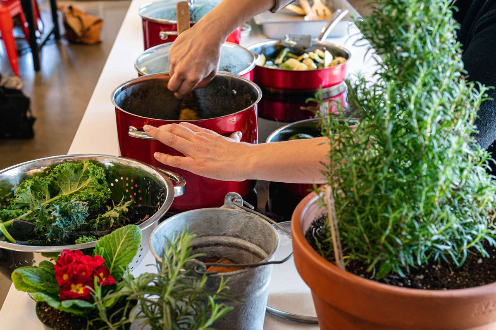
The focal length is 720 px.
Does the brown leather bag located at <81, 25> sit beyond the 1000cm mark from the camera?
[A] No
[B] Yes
[A]

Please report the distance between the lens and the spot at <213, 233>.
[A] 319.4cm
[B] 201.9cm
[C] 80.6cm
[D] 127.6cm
[D]

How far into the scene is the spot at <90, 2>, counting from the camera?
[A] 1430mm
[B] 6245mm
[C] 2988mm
[B]

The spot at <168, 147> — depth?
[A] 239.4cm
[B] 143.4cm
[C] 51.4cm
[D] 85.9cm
[B]

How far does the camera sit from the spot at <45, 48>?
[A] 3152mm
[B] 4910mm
[B]

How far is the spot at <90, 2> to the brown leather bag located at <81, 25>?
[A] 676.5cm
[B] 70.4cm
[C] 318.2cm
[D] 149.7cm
[D]

